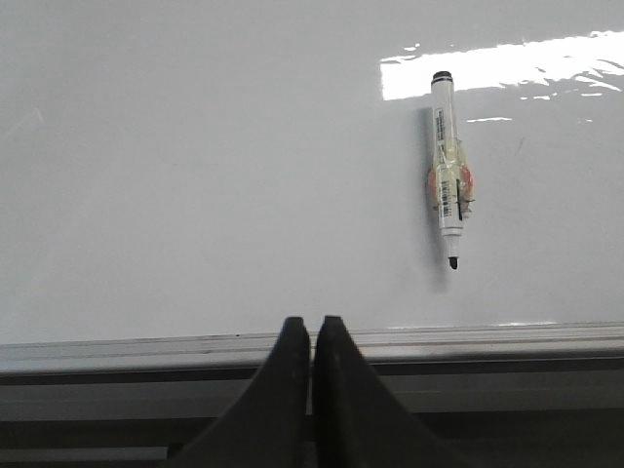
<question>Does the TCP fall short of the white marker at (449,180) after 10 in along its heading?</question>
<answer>No</answer>
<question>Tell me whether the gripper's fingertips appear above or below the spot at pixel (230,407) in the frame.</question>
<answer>Above</answer>
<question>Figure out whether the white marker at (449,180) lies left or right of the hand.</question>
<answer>Right</answer>
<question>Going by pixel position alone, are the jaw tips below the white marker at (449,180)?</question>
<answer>Yes</answer>
